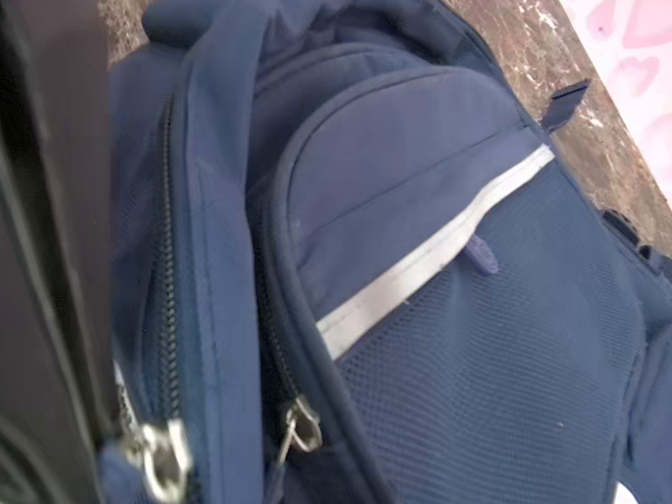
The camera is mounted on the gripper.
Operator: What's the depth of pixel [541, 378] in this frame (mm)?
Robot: about 178 mm
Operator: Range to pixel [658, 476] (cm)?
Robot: about 22.2 cm
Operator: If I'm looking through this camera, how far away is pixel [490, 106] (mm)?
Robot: about 225 mm
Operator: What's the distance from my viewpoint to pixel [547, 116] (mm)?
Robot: about 431 mm
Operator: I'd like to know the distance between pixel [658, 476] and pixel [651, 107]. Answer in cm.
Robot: about 40.9 cm
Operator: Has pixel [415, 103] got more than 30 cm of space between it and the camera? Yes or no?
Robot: no
